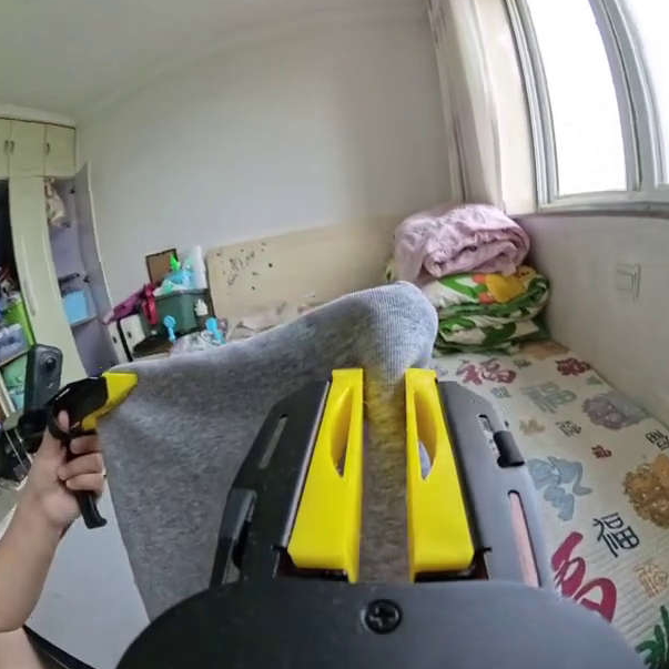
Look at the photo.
Q: Please verify whether the lens is less than 400 cm from pixel [211, 266]. Yes or no?
A: Yes
Q: Would you say pixel [545, 435] lies more than 100 cm from where the camera is? Yes or no?
A: No
Q: I want to know how far pixel [130, 316] is from the camera. In cm, please.
A: 222.2 cm
Q: Am I right that pixel [416, 626] is closer to the camera than pixel [565, 293], or not? Yes or no?
A: Yes
Q: From where the camera sits, does pixel [609, 571] lie nearer than pixel [618, 213]? Yes or no?
A: Yes
